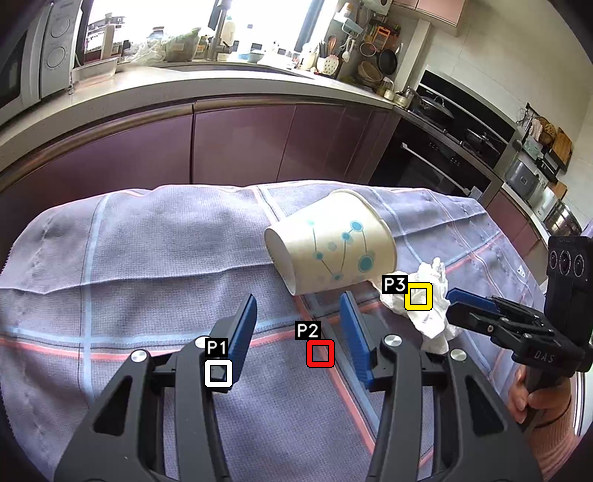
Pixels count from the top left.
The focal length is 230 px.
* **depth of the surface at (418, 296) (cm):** 16
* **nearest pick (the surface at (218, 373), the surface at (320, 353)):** surface at (218, 373)
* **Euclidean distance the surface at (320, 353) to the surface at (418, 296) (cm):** 9
